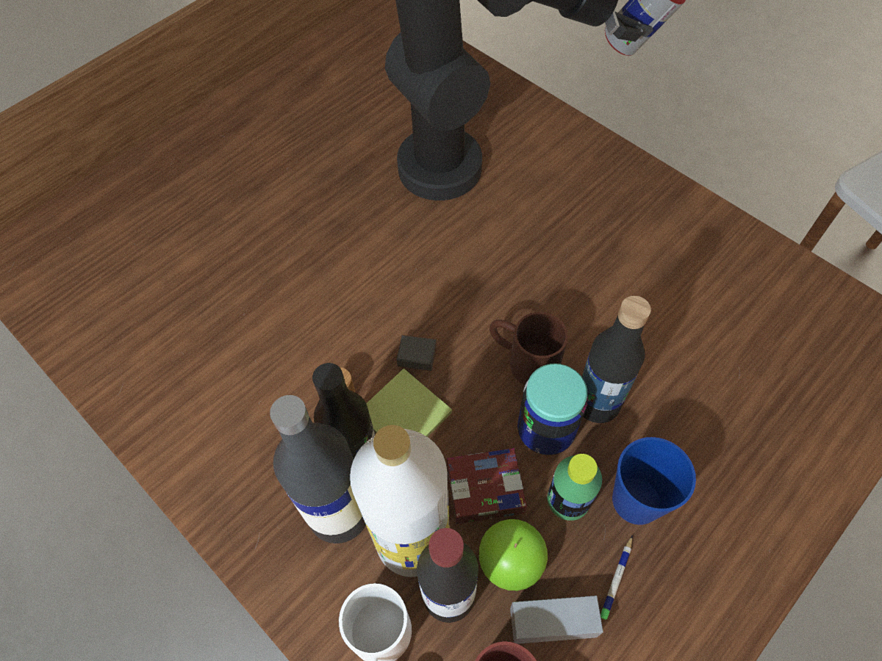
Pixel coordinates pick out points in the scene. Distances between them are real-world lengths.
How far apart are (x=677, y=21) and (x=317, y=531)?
7.047ft

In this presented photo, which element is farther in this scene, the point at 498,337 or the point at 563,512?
the point at 498,337

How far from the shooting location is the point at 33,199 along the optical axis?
1.11 m

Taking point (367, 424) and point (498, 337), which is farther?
point (498, 337)

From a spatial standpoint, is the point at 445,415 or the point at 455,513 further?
the point at 445,415

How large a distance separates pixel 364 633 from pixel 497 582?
0.16 m

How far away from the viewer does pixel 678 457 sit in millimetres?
800

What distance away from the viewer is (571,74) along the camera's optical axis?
2204mm

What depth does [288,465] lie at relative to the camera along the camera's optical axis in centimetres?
66.8

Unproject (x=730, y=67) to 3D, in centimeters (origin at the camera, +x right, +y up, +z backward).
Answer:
(89.2, 81.0, -220.4)

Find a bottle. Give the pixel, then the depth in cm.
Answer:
[400,494], 60.9 cm

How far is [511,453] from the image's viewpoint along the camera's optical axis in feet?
2.85

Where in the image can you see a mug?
(533, 339)

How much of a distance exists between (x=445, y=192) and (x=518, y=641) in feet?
2.09

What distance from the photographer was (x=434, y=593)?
678mm

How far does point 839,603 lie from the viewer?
55.80 inches

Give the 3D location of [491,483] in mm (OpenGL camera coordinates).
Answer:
(60, -182, -850)

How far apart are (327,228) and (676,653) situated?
734 millimetres

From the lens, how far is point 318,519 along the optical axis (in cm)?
75.9
